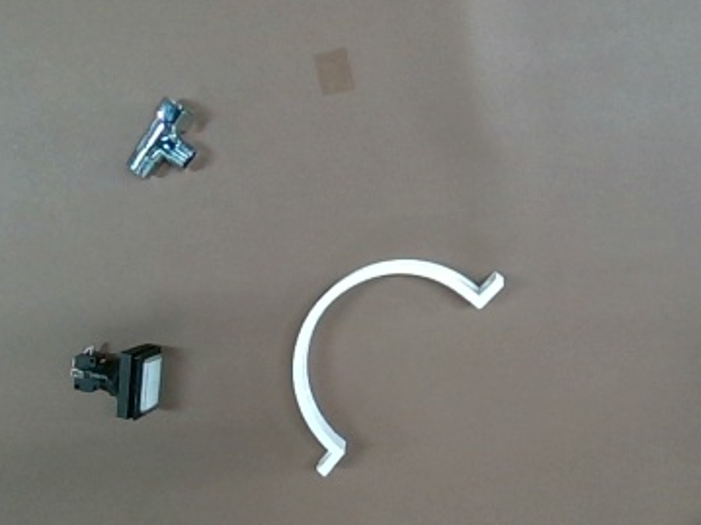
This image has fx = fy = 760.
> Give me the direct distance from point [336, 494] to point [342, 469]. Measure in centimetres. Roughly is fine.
2 cm
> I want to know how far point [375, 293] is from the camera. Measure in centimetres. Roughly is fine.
57 cm
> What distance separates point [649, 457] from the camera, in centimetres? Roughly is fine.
56 cm
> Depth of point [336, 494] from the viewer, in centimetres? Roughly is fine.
59 cm
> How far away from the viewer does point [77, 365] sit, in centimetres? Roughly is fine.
58 cm
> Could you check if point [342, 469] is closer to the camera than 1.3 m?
yes
